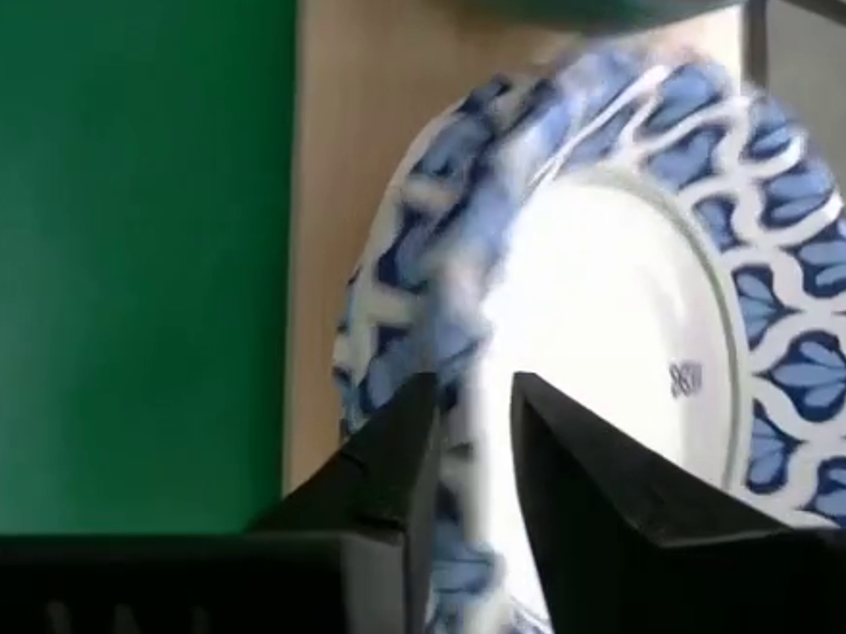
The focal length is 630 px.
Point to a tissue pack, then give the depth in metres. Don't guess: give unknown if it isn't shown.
unknown
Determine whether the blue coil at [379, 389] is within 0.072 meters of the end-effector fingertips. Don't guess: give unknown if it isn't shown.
unknown
How far must you still advance to be level with the top white-blue bowl at [645, 323]? (Unit: metres) Use a full sentence. Don't guess: give unknown if it isn't shown.
Along the tool axis, the top white-blue bowl at [645, 323] sits beyond the tool tip by 0.083 meters.
